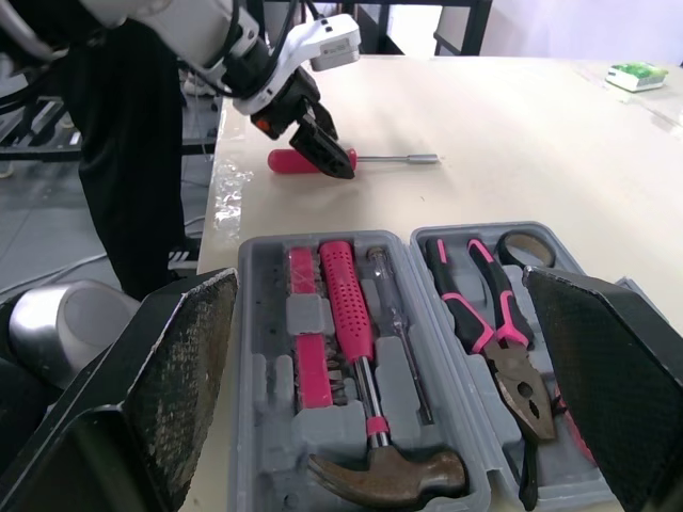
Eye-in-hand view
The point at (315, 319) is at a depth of 264 millimetres.
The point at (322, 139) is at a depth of 383 millimetres.
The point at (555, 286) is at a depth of 87 millimetres.
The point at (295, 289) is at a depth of 283 millimetres.
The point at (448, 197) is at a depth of 397 millimetres.
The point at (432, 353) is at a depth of 250 millimetres.
